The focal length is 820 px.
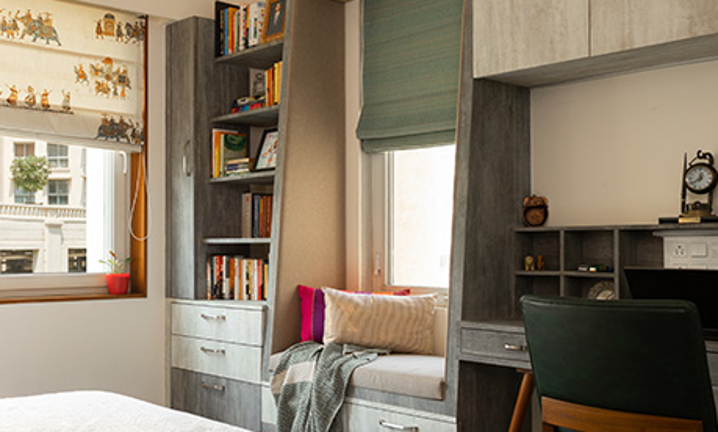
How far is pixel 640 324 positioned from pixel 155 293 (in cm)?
284

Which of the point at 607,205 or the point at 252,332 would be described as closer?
the point at 607,205

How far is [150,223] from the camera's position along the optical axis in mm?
4335

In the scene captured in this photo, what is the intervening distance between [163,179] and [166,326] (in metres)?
0.80

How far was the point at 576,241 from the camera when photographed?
3.32 m

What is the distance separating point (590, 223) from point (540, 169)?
0.31m

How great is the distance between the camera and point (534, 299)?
2.41 metres

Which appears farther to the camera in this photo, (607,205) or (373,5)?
(373,5)

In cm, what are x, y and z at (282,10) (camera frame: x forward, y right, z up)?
(405, -38, 102)

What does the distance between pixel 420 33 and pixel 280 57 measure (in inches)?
32.7

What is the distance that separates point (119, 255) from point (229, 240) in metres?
0.65

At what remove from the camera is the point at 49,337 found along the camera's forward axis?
387 cm

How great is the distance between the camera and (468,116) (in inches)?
127

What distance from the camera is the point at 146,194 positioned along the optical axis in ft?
14.3

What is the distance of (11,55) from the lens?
3.82 meters

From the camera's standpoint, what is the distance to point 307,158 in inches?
156

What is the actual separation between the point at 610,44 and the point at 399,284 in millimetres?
1613

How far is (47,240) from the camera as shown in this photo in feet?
13.4

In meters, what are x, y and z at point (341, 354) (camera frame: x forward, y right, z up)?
(3.50, -0.08, -0.59)

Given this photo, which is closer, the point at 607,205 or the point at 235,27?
the point at 607,205

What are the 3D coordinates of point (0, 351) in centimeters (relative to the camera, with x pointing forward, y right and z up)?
(368, -168, -64)
